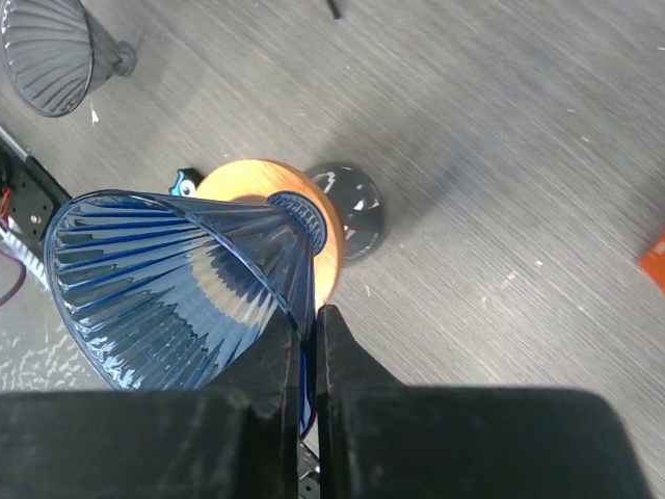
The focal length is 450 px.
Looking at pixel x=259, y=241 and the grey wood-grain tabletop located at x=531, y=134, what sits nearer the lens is pixel x=259, y=241.
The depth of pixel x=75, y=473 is 3.0 cm.
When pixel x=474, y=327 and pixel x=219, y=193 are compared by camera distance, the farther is pixel x=474, y=327.
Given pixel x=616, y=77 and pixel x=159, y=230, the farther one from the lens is pixel x=616, y=77.
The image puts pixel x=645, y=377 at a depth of 32.8 cm.
